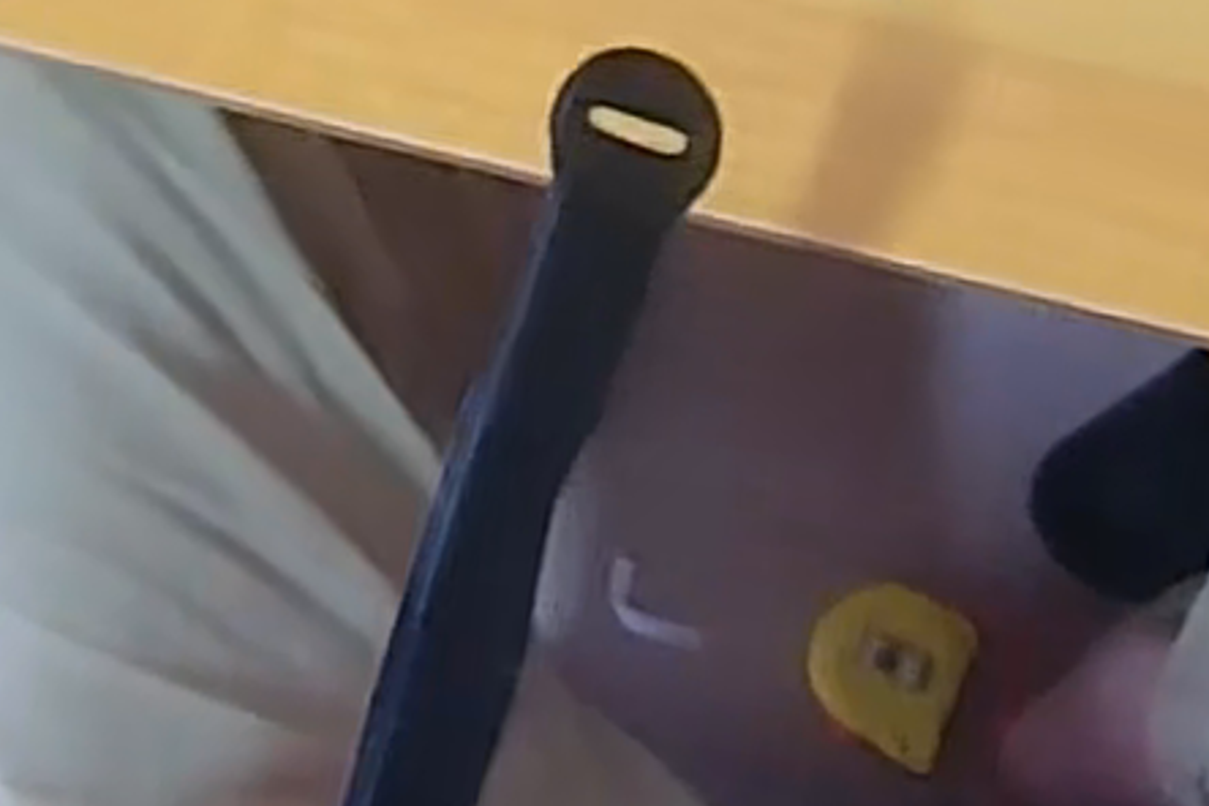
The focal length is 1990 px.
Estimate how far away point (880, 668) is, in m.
0.857
